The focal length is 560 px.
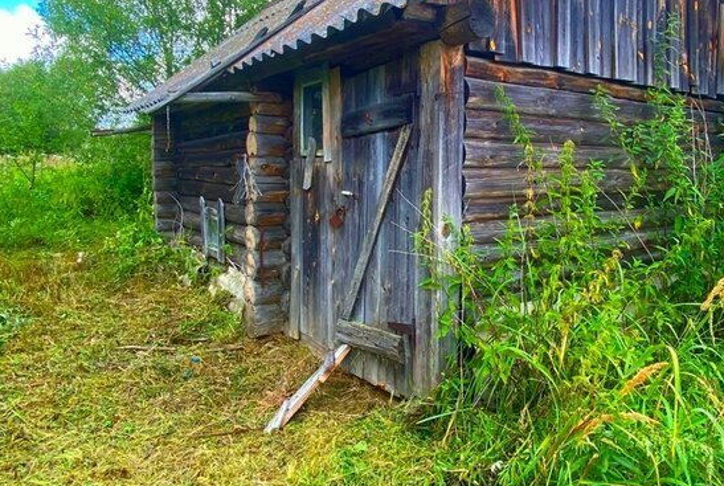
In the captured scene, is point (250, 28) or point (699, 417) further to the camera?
point (250, 28)

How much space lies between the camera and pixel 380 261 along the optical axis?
175 inches

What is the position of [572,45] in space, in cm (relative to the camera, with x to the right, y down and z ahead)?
(171, -158, 434)

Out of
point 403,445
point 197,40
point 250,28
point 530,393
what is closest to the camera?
point 530,393

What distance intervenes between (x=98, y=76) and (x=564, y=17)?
37.7 feet

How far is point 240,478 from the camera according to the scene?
138 inches

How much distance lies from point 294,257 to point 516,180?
2.65 m

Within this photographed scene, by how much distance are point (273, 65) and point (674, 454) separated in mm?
4697

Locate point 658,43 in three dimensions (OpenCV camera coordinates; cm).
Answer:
(280, -187, 499)

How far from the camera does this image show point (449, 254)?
133 inches

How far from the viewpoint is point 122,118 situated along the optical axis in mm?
9083

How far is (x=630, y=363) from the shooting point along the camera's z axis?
2338 mm

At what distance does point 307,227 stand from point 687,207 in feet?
11.0

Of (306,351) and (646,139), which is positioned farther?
(306,351)

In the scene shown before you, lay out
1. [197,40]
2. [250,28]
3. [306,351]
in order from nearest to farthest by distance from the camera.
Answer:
[306,351]
[250,28]
[197,40]

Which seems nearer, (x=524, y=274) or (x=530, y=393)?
(x=530, y=393)

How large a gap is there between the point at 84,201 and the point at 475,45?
854 centimetres

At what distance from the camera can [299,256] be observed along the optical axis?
225 inches

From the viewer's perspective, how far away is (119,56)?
517 inches

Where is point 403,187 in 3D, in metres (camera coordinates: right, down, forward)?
(0.33, -0.41, 4.17)

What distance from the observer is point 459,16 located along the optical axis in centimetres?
347

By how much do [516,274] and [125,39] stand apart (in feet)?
39.5

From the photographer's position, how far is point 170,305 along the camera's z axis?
6653mm
